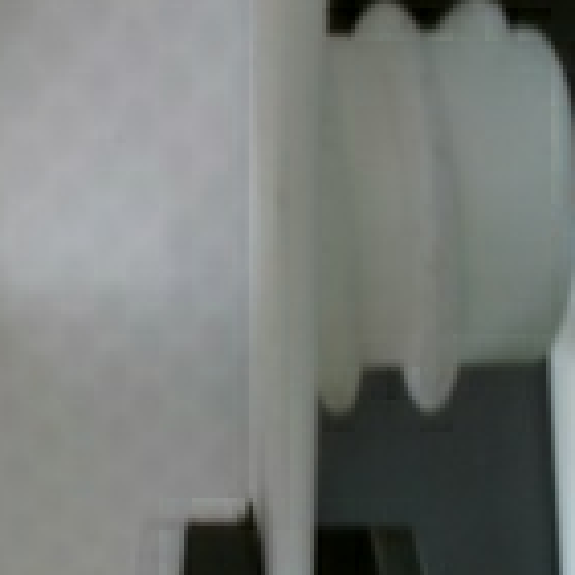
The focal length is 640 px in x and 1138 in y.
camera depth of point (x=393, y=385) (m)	0.110
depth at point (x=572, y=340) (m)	0.101
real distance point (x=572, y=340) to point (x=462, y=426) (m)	0.020
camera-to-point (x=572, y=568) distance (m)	0.115
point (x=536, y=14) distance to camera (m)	0.098
